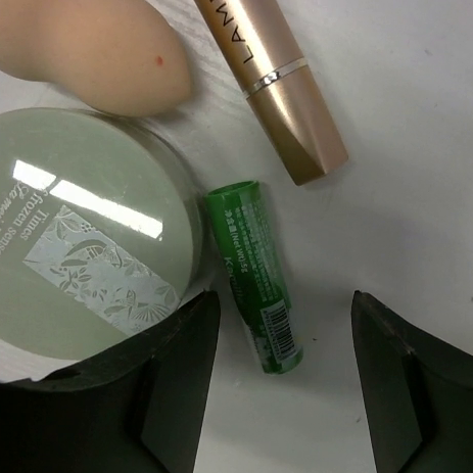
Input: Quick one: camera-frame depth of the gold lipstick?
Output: Roughly 0.110 m from the viewpoint.
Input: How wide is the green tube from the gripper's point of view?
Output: Somewhere near 0.017 m.
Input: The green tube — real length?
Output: About 0.067 m.
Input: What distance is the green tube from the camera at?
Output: About 0.124 m.
